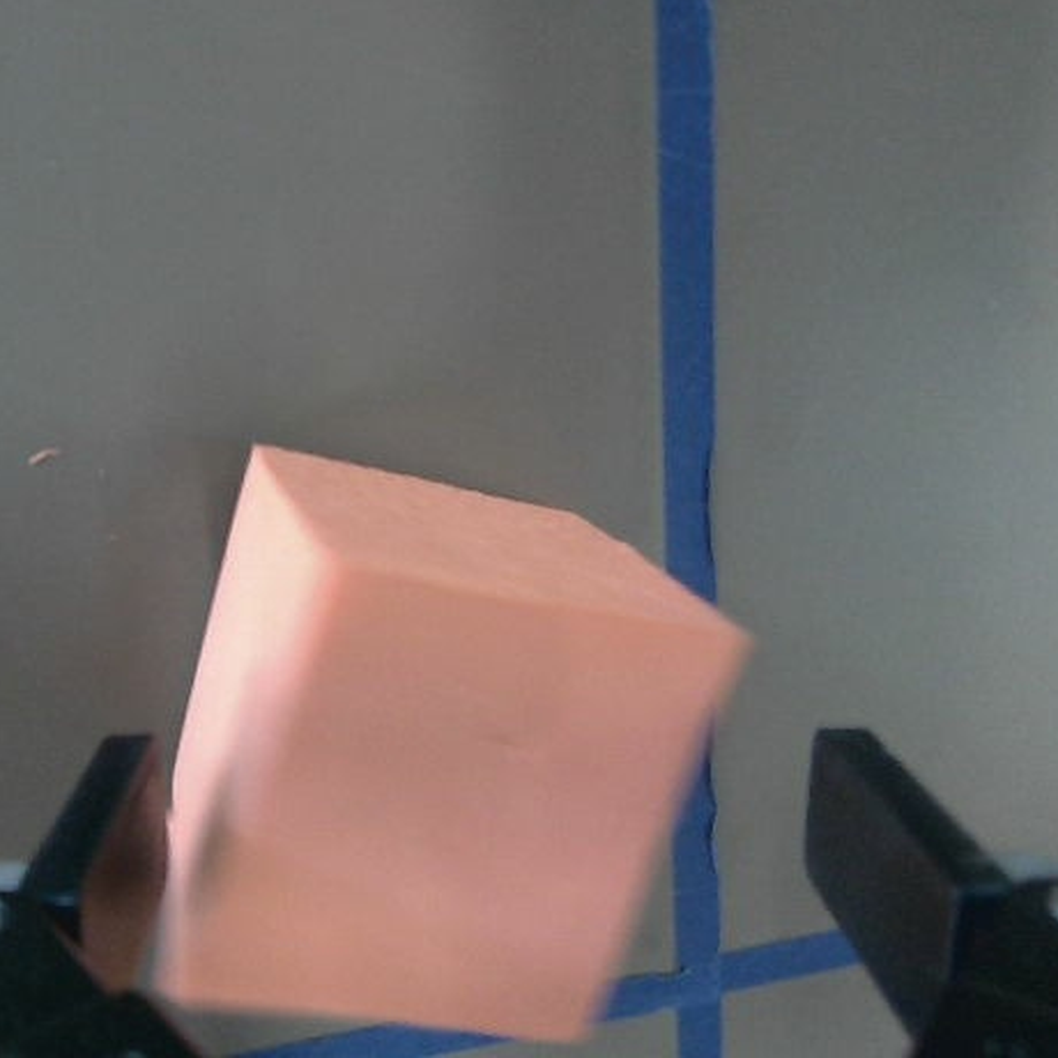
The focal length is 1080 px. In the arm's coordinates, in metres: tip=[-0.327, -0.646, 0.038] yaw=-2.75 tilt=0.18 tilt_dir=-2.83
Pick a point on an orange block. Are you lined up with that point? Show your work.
Orange block: at (456, 702)
Going straight down, the gripper lands at: (482, 764)
Error right in the image ≈ -0.009 m
Error up in the image ≈ 0.021 m
Image right, in the arm's axes = (cos(yaw), sin(yaw)) = (cos(-2.75), sin(-2.75)) = (-0.924, -0.382)
Image up, in the arm's axes = (-sin(yaw), cos(yaw)) = (0.382, -0.924)
Move = error right * image right + error up * image up = -0.009 * (-0.924, -0.382) + 0.021 * (0.382, -0.924) = (0.016, -0.016) m
Target = tip + move = (-0.327, -0.646) + (0.016, -0.016) = (-0.311, -0.662) m
Distance to move = sqrt(0.016^2 + (-0.016)^2) = 0.023 m
Lined up (within 0.02 m)? 0.023 >= 0.02, so no
